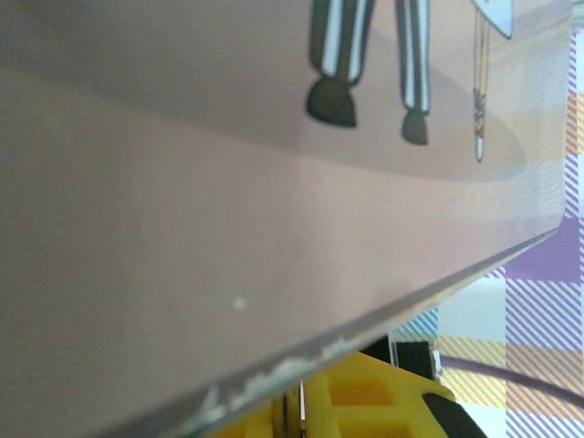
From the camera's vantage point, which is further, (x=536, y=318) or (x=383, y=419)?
(x=536, y=318)

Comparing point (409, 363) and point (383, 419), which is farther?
point (409, 363)

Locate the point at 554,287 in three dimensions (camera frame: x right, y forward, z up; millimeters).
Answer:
(365, 483, -92)

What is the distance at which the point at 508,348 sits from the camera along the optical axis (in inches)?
19.34

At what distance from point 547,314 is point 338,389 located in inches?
21.39

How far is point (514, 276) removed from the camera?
1.639ft

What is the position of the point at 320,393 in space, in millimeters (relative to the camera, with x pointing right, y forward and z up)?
(6, 66, -32)

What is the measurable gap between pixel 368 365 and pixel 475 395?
537 millimetres

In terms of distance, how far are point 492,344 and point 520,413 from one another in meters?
0.093

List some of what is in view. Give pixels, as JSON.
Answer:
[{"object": "pink box", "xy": [274, 182]}]

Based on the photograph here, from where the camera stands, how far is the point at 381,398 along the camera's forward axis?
66 millimetres

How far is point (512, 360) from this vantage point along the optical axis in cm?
48.8

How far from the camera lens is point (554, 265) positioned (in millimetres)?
486

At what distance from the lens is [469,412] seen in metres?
0.497

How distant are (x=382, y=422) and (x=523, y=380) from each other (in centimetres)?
55.4

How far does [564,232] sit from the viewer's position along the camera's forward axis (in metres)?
0.487

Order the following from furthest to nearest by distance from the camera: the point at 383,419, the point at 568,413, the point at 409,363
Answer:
the point at 568,413 → the point at 409,363 → the point at 383,419

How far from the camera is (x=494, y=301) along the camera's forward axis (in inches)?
19.84
